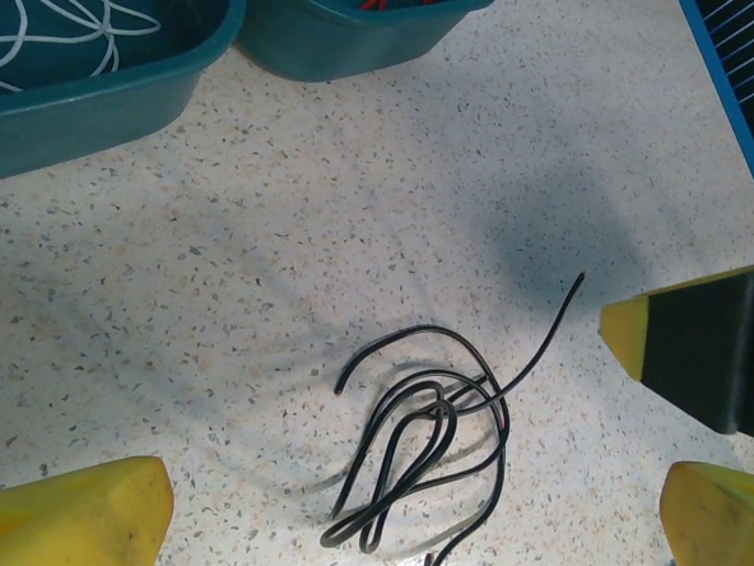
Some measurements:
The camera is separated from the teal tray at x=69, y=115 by 0.152 m.
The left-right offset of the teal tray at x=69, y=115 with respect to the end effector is 0.108 m to the left.
